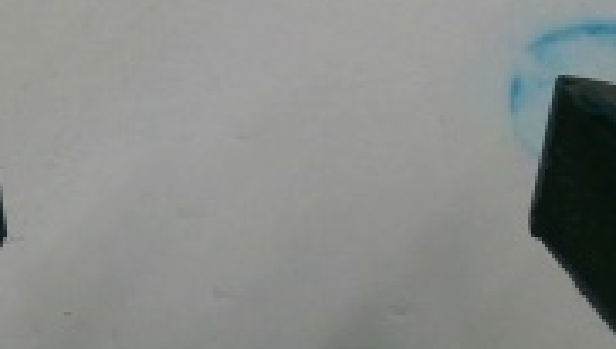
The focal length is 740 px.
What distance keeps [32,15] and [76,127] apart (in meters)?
0.047

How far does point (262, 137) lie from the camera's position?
0.566ft

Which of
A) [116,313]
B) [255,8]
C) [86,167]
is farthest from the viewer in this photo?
[255,8]

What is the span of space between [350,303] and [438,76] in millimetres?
62

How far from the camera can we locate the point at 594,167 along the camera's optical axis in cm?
9.7

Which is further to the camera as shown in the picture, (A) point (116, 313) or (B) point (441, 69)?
(B) point (441, 69)

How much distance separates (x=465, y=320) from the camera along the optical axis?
145mm

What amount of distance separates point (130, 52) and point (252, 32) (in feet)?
0.107

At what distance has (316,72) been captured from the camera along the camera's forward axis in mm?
182

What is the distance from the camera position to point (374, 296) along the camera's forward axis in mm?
149

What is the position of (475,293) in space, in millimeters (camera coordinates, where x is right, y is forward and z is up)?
(32, 148, -23)

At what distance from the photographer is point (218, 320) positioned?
148 mm

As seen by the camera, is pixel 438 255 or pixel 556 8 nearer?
pixel 438 255

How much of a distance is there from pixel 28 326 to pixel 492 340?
93 mm

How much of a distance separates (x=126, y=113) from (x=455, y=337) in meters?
0.093

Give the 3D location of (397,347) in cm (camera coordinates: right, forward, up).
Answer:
(1.7, 14.3, -3.3)

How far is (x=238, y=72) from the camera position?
18.4cm

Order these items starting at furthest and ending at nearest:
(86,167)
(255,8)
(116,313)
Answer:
(255,8)
(86,167)
(116,313)

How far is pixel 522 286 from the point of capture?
5.83 inches

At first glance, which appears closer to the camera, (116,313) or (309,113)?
(116,313)

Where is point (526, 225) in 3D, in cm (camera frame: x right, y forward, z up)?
(4.4, 15.6, -1.0)

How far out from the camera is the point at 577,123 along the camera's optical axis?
9.9 centimetres

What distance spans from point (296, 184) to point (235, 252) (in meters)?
0.021
